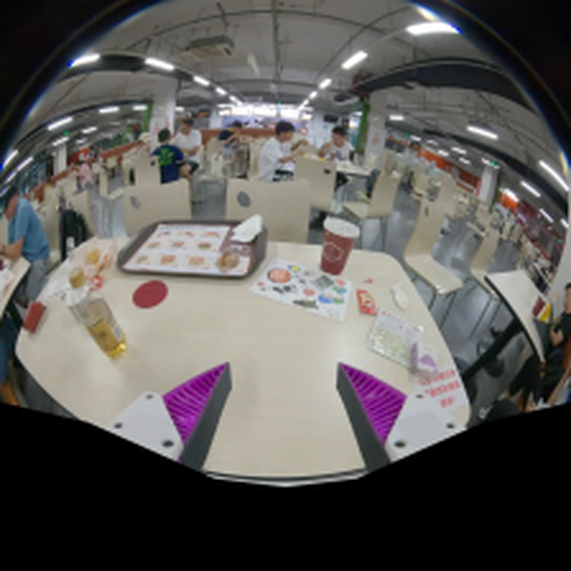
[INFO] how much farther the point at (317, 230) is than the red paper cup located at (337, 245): 222.0cm
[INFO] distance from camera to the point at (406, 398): 8.8cm
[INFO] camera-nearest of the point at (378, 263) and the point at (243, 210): the point at (378, 263)
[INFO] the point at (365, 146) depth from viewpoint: 535.7cm
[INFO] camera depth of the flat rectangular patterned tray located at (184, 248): 57.7cm
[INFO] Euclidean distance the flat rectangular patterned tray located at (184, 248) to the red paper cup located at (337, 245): 41.3cm
